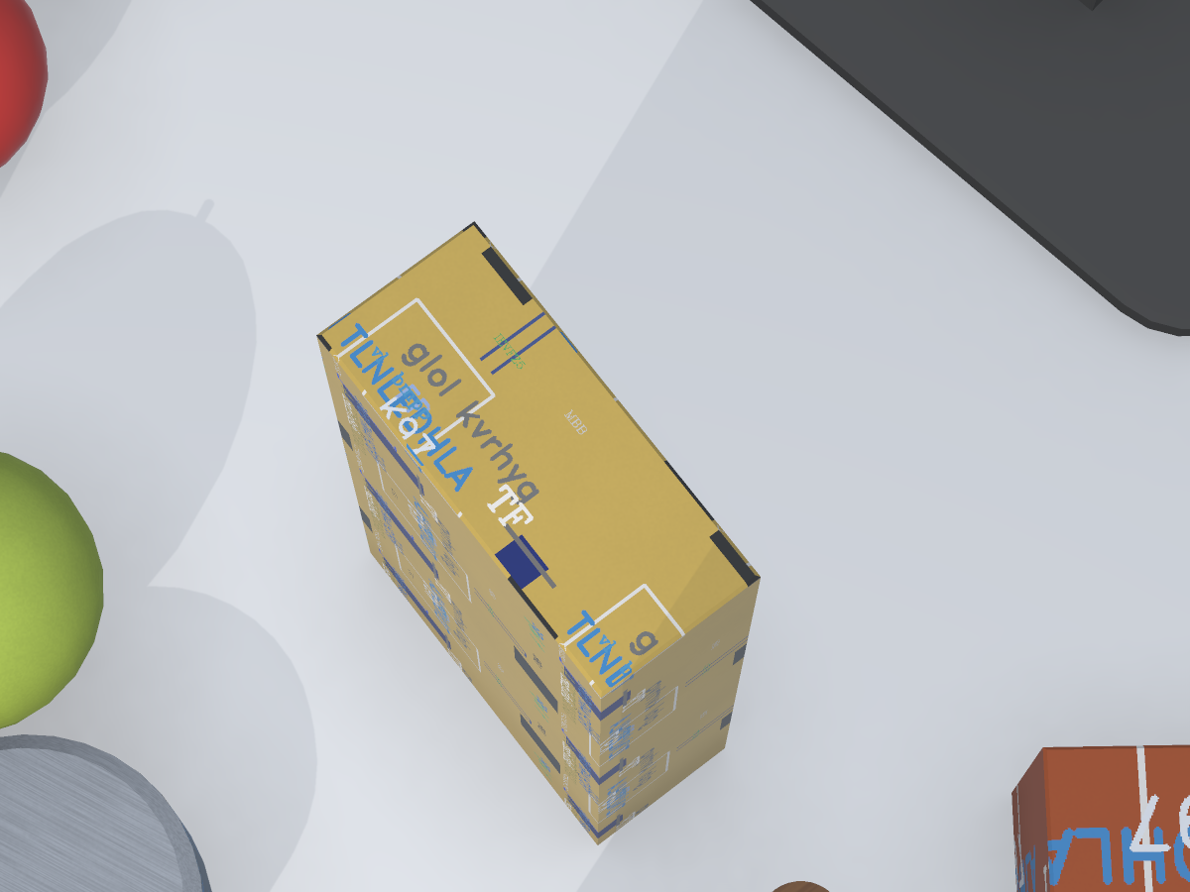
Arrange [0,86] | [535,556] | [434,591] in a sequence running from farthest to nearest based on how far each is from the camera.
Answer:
1. [0,86]
2. [434,591]
3. [535,556]

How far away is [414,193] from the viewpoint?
89.5 cm

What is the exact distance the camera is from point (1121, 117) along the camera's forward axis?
0.890 meters

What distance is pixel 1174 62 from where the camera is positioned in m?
0.894

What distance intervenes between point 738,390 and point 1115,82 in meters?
0.126

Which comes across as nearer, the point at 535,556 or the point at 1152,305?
the point at 535,556

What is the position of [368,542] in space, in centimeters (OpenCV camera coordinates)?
(-5.6, 2.4, 85.7)

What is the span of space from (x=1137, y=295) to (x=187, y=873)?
0.277m

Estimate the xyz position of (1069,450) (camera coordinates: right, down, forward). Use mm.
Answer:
(119, 1, 877)

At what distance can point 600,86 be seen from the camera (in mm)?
903

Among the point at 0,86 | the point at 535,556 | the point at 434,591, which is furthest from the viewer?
the point at 0,86

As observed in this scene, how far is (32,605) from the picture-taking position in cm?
80.7

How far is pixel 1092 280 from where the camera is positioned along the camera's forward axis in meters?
0.882

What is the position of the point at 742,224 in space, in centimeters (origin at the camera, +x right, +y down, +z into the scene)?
(3.8, -5.7, 89.3)

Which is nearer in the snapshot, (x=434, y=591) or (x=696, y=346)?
(x=434, y=591)

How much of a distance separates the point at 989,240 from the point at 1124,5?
0.232 feet

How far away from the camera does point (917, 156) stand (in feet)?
2.946

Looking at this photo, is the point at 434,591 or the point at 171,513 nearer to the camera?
the point at 434,591

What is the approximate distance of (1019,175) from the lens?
2.906 ft

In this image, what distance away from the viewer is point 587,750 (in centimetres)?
74.6

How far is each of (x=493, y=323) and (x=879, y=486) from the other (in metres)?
0.206

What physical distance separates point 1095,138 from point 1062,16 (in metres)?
0.034

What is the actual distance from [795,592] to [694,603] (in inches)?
7.53
